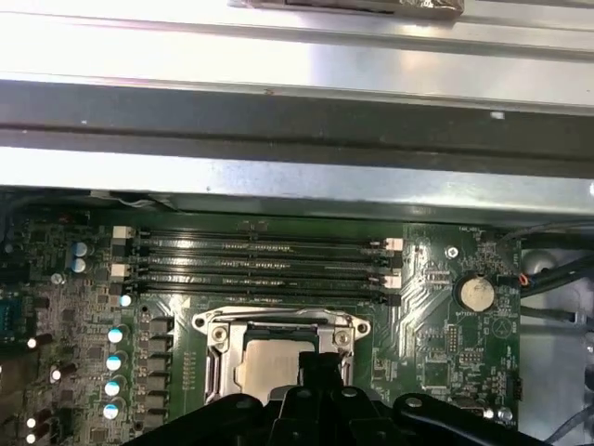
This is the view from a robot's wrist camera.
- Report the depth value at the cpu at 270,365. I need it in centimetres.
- approx. 20.4 centimetres
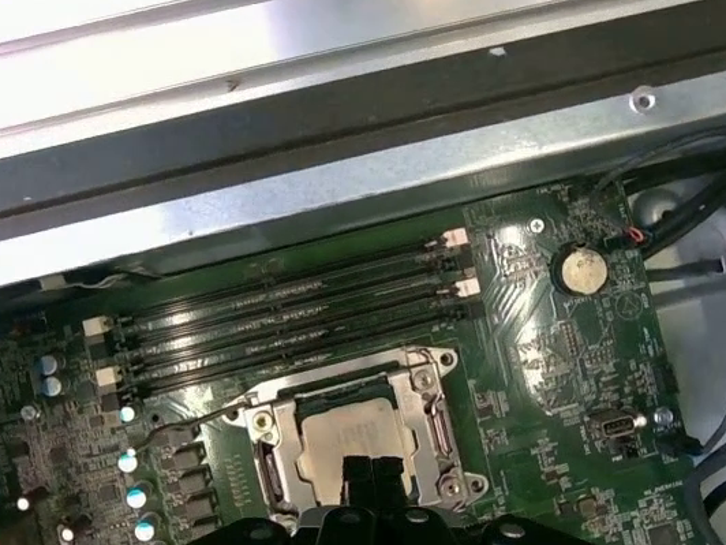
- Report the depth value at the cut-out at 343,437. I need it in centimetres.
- approx. 22.2 centimetres
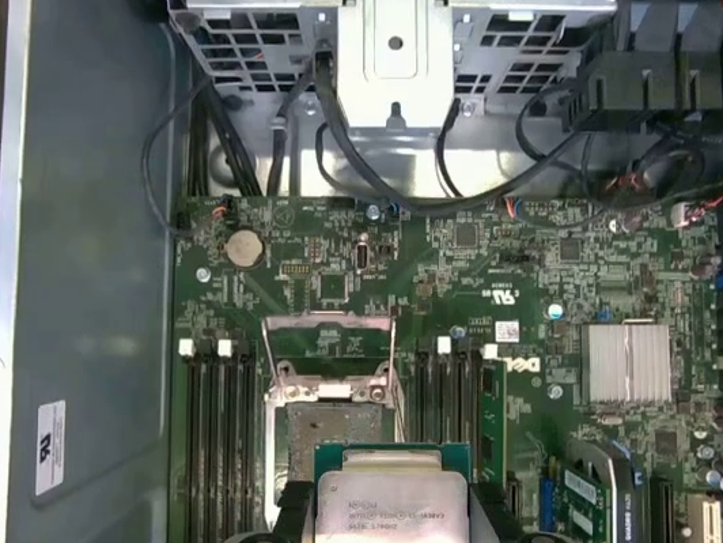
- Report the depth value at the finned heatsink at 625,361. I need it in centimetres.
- approx. 28.4 centimetres
